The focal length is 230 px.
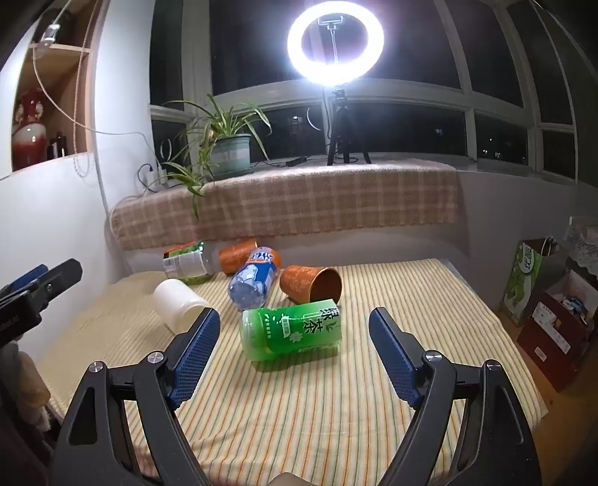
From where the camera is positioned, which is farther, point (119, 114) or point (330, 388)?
point (119, 114)

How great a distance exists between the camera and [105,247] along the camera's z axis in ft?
1.686

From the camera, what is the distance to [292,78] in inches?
37.86

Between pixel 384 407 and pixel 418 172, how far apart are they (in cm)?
42.7

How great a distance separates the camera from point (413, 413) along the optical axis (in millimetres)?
163

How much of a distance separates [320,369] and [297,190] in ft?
1.097

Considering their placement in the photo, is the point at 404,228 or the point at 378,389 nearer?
the point at 378,389

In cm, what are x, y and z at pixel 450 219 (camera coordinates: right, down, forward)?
(35.0, -6.6, 42.8)

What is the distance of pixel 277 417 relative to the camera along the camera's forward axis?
18.7 cm

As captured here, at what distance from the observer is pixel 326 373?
236 millimetres

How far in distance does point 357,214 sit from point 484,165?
122.0 cm

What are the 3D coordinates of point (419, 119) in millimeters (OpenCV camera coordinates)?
(693, -715, 990)

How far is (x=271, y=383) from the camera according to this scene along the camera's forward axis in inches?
9.08

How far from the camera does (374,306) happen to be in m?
0.337

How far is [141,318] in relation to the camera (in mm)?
351

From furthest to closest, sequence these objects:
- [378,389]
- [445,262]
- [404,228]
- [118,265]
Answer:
[118,265] → [404,228] → [445,262] → [378,389]

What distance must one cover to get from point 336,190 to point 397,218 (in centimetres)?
14.7
